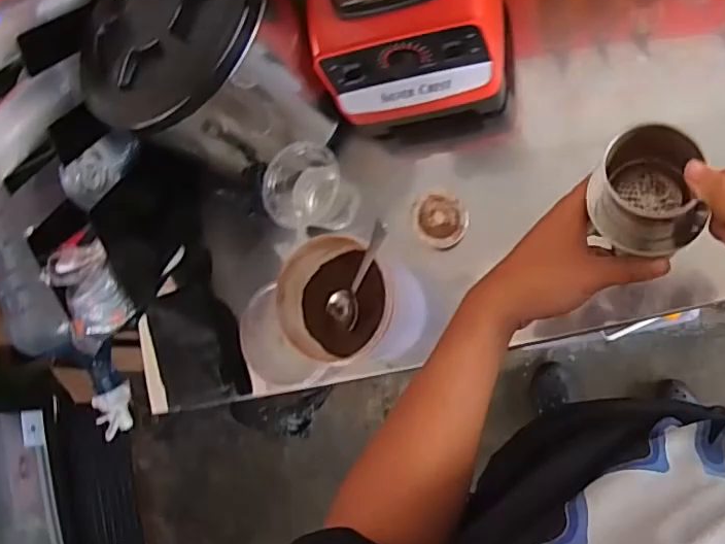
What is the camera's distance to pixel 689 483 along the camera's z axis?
12.85 inches

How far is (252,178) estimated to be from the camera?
27.75 inches

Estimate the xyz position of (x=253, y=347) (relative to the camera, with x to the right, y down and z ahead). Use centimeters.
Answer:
(-14.2, 9.2, 78.8)

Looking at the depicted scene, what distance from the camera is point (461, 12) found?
21.92 inches

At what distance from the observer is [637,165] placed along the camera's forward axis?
1.456 ft

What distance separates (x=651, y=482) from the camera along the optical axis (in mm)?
329

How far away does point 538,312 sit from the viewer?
436 mm

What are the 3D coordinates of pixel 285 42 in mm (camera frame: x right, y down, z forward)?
(-94, -233, 637)

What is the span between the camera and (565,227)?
1.463 ft

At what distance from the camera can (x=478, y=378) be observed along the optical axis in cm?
44.0

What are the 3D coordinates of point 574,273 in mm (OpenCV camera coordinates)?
(151, 1, 434)

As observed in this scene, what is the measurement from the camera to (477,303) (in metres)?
0.46
